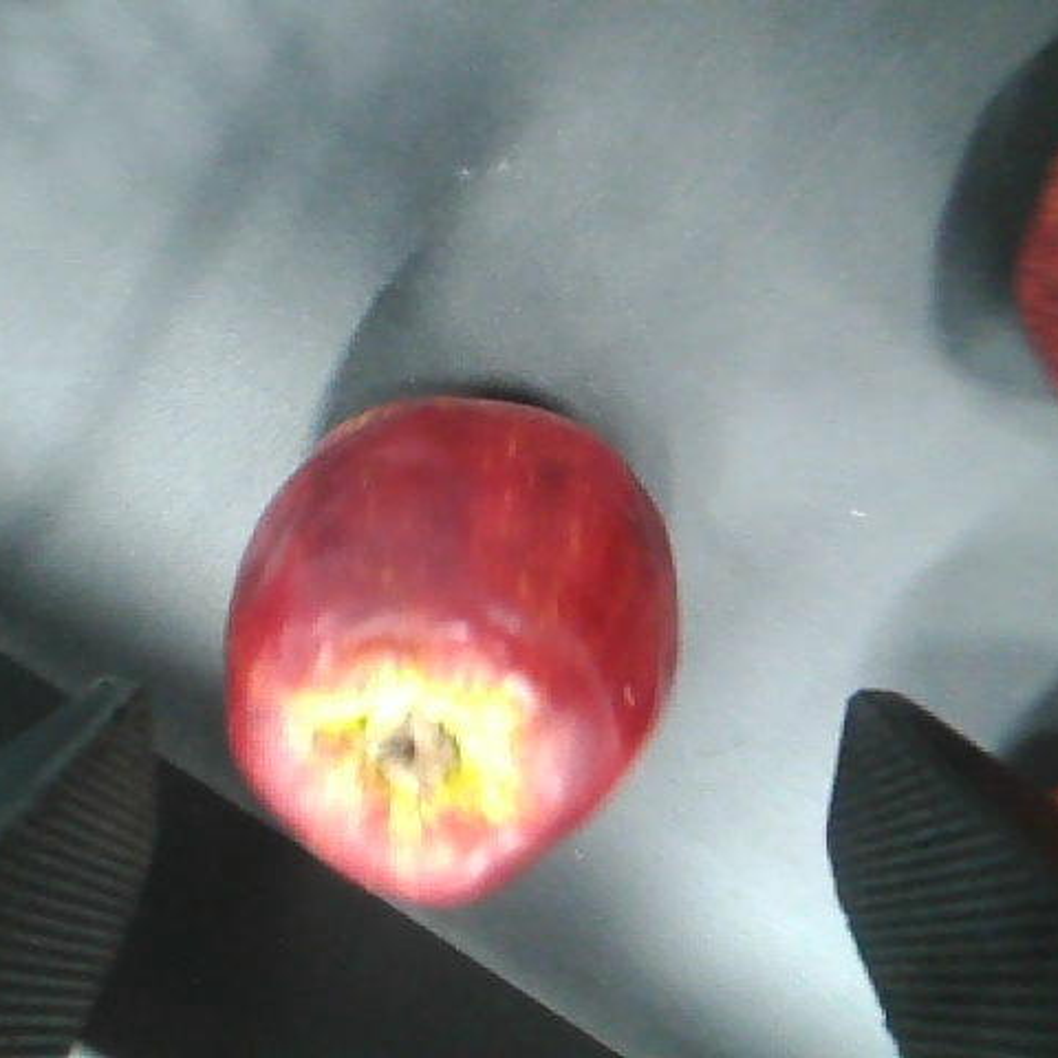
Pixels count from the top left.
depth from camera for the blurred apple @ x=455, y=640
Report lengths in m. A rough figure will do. 0.15
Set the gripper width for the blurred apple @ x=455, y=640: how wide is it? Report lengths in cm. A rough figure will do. 7
